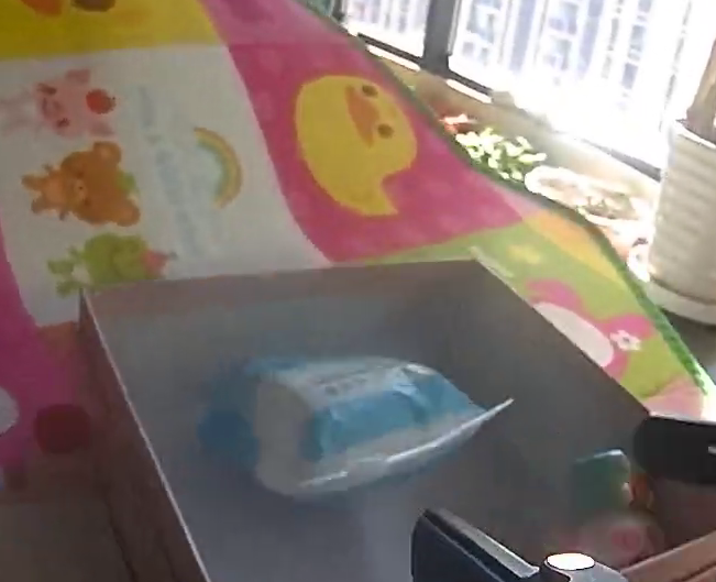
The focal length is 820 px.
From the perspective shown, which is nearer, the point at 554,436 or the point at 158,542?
the point at 158,542

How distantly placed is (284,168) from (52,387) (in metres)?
0.258

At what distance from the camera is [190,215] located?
1.665 feet

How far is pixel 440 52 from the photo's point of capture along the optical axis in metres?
2.896

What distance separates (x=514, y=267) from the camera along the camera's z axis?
58.8cm

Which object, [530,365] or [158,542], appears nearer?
[158,542]

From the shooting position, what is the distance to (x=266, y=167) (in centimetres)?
55.9

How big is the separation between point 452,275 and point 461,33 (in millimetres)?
2636

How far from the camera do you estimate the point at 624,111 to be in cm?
230.5

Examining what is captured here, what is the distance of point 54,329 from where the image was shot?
40.7 centimetres

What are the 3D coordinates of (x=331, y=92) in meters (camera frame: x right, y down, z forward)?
(-0.017, -0.152, 0.622)

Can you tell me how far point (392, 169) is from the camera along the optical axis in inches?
24.83

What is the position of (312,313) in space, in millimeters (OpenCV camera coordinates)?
(-20, 10, 376)

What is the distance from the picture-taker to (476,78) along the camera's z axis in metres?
2.825

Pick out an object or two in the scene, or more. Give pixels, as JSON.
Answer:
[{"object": "shallow grey box", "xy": [146, 386]}]

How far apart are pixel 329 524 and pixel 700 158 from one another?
1614 millimetres

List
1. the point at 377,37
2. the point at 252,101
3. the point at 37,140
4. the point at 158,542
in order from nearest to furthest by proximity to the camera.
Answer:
the point at 158,542 < the point at 37,140 < the point at 252,101 < the point at 377,37

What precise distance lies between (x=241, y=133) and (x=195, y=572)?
402mm
